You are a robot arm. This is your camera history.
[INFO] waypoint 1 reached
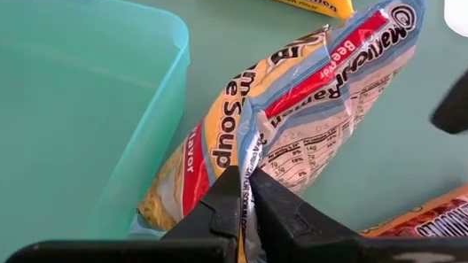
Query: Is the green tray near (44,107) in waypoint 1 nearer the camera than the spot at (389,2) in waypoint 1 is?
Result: No
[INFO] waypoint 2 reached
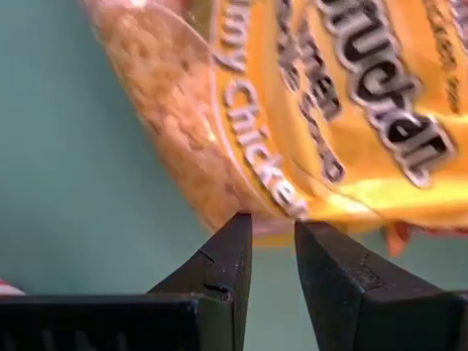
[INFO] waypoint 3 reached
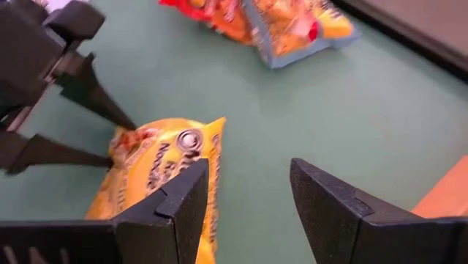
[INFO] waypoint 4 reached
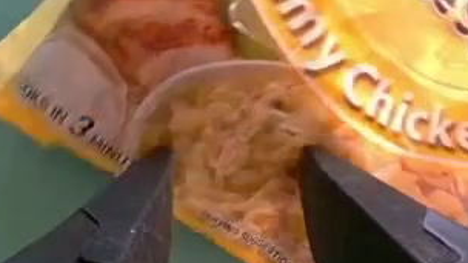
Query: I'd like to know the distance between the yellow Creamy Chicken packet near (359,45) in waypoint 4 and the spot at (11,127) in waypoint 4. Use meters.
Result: The 3D distance between the yellow Creamy Chicken packet near (359,45) in waypoint 4 and the spot at (11,127) in waypoint 4 comes to 0.085 m.
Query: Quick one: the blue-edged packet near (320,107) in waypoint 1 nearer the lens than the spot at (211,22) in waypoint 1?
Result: Yes
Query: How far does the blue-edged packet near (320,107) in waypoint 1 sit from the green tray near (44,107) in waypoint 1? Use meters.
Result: Measured in 3D, the distance from the green tray near (44,107) in waypoint 1 to the blue-edged packet near (320,107) in waypoint 1 is 0.189 m.
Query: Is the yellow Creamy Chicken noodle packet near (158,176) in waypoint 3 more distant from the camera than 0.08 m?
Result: Yes
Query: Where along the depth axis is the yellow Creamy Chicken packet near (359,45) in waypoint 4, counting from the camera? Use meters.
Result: Measured from the camera, the yellow Creamy Chicken packet near (359,45) in waypoint 4 is 0.102 m away.
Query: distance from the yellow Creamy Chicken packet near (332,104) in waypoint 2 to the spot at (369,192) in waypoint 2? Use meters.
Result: Taking depth into account, the yellow Creamy Chicken packet near (332,104) in waypoint 2 and the spot at (369,192) in waypoint 2 are 0.028 m apart.
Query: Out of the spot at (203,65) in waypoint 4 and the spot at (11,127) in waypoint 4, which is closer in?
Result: Between the spot at (203,65) in waypoint 4 and the spot at (11,127) in waypoint 4, the one more in the foreground is the spot at (203,65) in waypoint 4.
